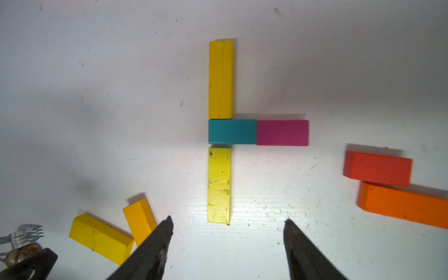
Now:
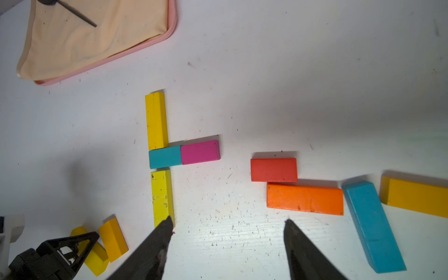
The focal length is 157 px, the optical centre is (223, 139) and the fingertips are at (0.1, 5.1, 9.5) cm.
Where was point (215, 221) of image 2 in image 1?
[286, 217]
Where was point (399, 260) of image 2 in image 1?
out of view
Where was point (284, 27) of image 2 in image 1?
out of view
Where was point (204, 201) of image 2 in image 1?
[274, 193]
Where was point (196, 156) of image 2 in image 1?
[278, 137]
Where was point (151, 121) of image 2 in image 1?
[216, 79]
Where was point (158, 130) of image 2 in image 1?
[224, 94]
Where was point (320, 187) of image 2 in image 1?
[436, 197]
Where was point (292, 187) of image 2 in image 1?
[400, 192]
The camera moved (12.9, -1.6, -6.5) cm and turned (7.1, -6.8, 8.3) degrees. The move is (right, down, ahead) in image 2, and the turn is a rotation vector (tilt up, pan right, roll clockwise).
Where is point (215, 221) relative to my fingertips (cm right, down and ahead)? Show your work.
In image 1: (286, 217)
Lens distortion: small
With the camera's turn undone = (286, 217) rotated by (-7.1, 6.8, -8.3) degrees = (328, 236)
Disparity in x = 328 - 215 = 113 px
Pixels from centre = 328 - 223 = 105 px
Depth = (focal length × move right - pixels from centre × move ahead) / disparity = (157 × 12.9 - 105 × (-6.5)) / 113 = (2025.3 - (-682.5)) / 113 = 2707.8 / 113 = 24.0 cm
Right of the camera ≈ -1.1 cm
Down from the camera ≈ 11.8 cm
Offset = (right, down, depth) - fingertips = (-1.1, 11.8, 24.0) - (0.1, 5.1, 9.5) = (-1.2, 6.7, 14.5) cm
Between the fingers? no
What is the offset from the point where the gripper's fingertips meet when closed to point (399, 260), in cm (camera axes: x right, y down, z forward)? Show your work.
In image 1: out of view, so can't triangulate
Depth ≈ 17.4 cm
Right of the camera ≈ 19.6 cm
Down from the camera ≈ 12.6 cm
Offset = (right, down, depth) - fingertips = (19.6, 12.6, 17.4) - (0.1, 5.1, 9.5) = (19.5, 7.5, 7.9) cm
Between the fingers? no
